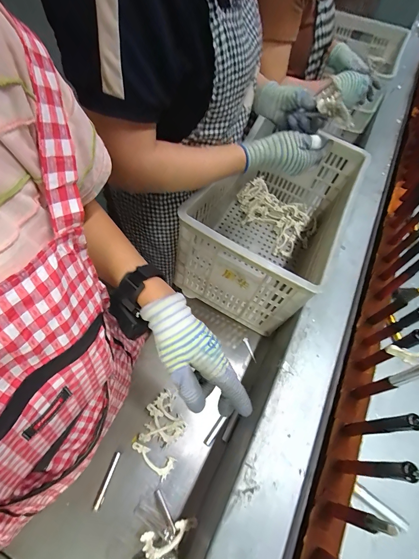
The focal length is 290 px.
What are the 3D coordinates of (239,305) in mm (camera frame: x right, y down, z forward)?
(75, 65, 705)

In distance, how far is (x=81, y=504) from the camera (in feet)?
1.691

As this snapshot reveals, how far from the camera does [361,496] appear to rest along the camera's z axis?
0.399m

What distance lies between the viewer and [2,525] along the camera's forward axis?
38.7cm

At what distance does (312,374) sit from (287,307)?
0.136 metres

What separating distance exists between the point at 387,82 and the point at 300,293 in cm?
88.3

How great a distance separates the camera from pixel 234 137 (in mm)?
526

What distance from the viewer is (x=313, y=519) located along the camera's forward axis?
0.372 m

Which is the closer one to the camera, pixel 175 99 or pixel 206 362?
pixel 206 362

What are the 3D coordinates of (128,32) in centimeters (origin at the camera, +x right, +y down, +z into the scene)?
(-8.6, -26.3, 30.6)

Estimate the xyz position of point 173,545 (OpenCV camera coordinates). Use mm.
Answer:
(-58, 425, 456)

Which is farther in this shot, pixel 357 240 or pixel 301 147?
pixel 357 240

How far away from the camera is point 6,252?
20.9 cm

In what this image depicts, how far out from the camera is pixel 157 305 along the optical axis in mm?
348

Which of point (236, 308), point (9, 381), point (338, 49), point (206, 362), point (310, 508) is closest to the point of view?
point (9, 381)

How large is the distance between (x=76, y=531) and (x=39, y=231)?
0.546 metres

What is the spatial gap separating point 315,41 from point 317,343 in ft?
2.395

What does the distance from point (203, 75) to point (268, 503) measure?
0.591 metres

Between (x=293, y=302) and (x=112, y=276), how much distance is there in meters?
0.344

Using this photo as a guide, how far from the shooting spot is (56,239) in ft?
0.803

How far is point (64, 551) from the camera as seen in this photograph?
47.5cm

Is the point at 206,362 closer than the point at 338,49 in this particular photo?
Yes

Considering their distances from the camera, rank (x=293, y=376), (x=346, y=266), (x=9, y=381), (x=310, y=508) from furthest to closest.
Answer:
(x=346, y=266) → (x=293, y=376) → (x=310, y=508) → (x=9, y=381)
